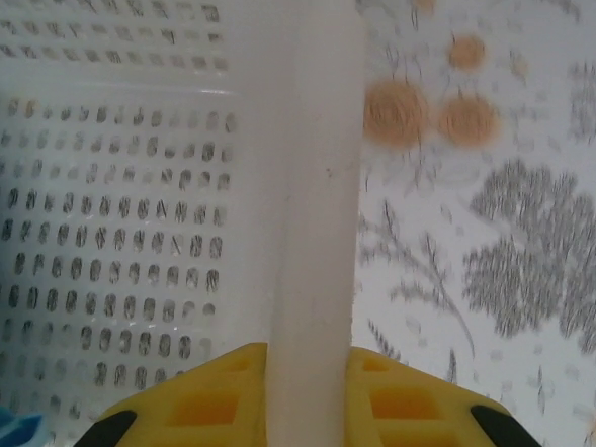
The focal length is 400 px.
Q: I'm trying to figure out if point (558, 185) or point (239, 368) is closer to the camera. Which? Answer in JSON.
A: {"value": "point (239, 368)"}
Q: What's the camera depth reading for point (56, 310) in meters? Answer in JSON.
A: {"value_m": 0.183}
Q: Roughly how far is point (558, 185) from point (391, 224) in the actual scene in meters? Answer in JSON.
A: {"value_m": 0.091}
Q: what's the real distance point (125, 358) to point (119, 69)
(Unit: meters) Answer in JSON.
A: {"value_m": 0.137}
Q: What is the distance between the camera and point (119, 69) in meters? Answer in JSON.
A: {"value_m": 0.187}
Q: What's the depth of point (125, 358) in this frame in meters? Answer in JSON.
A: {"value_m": 0.182}
